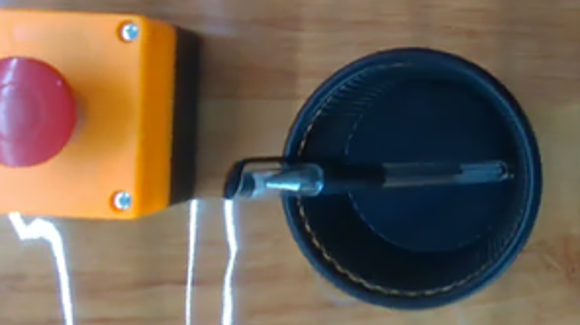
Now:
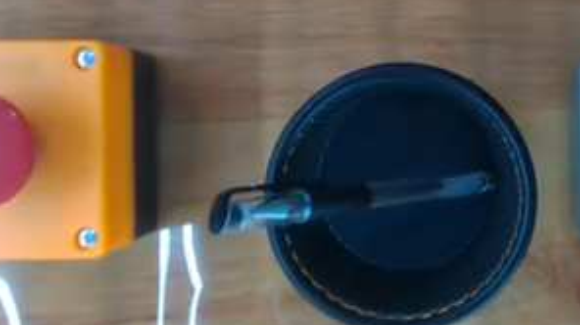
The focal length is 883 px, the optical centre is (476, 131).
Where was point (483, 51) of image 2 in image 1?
[512, 44]
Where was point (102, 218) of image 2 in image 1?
[136, 182]
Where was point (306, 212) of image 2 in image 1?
[319, 186]
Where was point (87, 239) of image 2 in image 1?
[121, 202]
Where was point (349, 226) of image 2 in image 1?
[367, 204]
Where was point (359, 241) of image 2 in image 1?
[381, 221]
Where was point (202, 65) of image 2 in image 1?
[244, 45]
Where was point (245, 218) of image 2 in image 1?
[258, 187]
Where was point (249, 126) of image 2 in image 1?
[285, 105]
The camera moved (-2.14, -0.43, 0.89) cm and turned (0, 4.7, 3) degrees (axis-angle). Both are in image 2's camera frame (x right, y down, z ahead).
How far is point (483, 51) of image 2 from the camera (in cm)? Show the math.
Same point in image 1: (512, 44)
Lens distortion: small
Without the rotation = (512, 44) rotated by (0, -4.7, -3) degrees = (435, 44)
Shift in x = 435 - 483 = -48 px
Pixels from centre = 435 - 476 = -41 px
Depth = (focal length * move right - pixels from centre * move ahead) / shift = (883 * (-2.14) - (-41) * 0.89) / (-48) = (-1889.62 - (-36.49)) / (-48) = -1853.13 / (-48) = 38.6 cm
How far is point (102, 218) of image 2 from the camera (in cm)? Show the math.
Same point in image 1: (136, 182)
Lens distortion: small
Without the rotation = (136, 182) rotated by (0, -4.7, -3) degrees = (53, 204)
Shift in x = 53 - 102 = -49 px
Pixels from centre = 53 - 476 = -423 px
Depth = (focal length * move right - pixels from centre * move ahead) / shift = (883 * (-2.14) - (-423) * 0.89) / (-49) = (-1889.62 - (-376.47)) / (-49) = -1513.15 / (-49) = 30.9 cm
